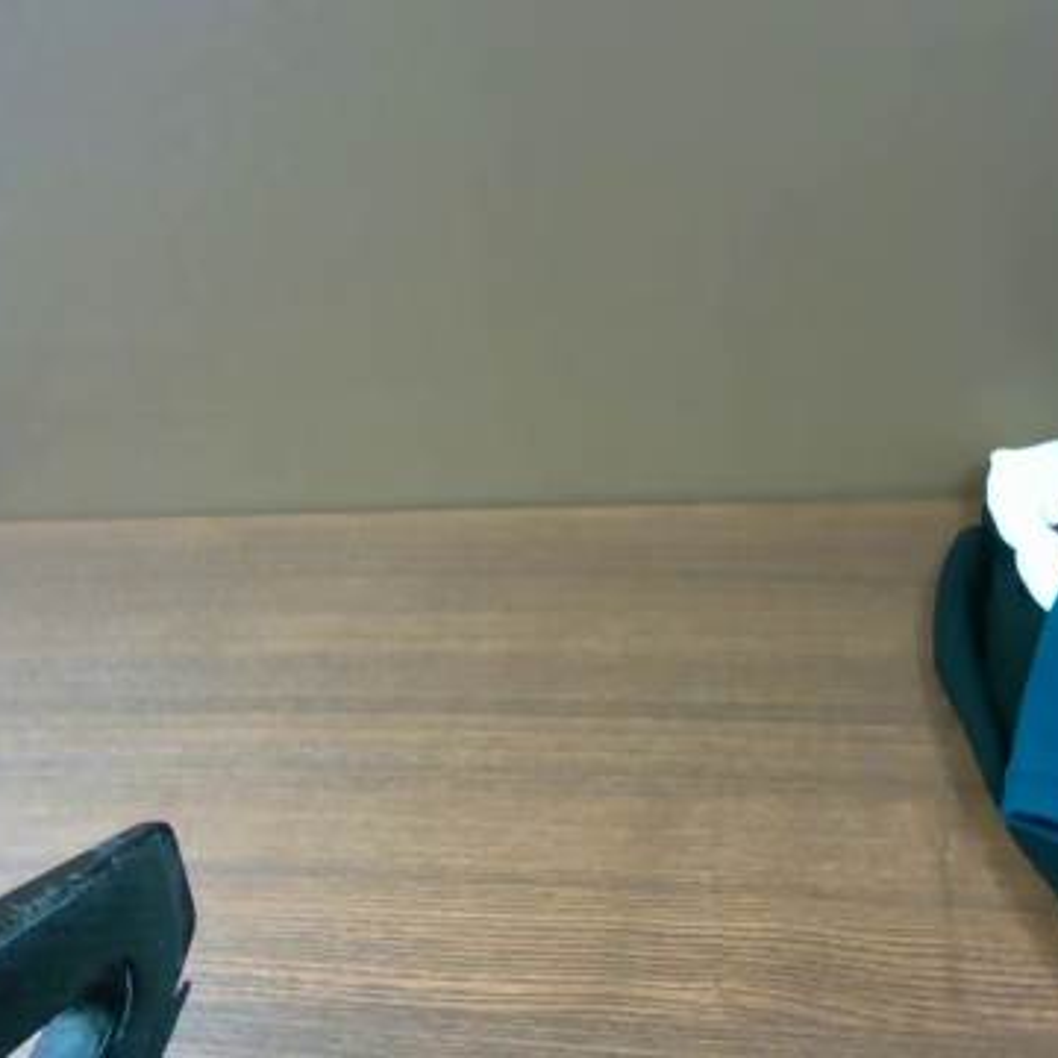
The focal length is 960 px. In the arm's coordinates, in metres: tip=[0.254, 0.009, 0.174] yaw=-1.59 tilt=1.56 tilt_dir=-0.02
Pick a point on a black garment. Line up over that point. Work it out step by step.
Black garment: pixel (985, 630)
Spot straight below the gripper: below the image
Gap right in the image: about 0.142 m
Gap up in the image: about 0.323 m
Image right, in the arm's axes = (cos(yaw), sin(yaw)) = (cos(-1.59), sin(-1.59)) = (-0.019, -1.000)
Image up, in the arm's axes = (-sin(yaw), cos(yaw)) = (1.000, -0.019)
Move = gap right * image right + gap up * image up = 0.142 * (-0.019, -1.000) + 0.323 * (1.000, -0.019) = (0.320, -0.148) m
New position = tip + move = (0.254, 0.009) + (0.320, -0.148) = (0.574, -0.139) m
Length of the move = sqrt(0.320^2 + (-0.148)^2) = 0.353 m
Lined up before moving (within 0.02 m)? 0.353 >= 0.02, so no
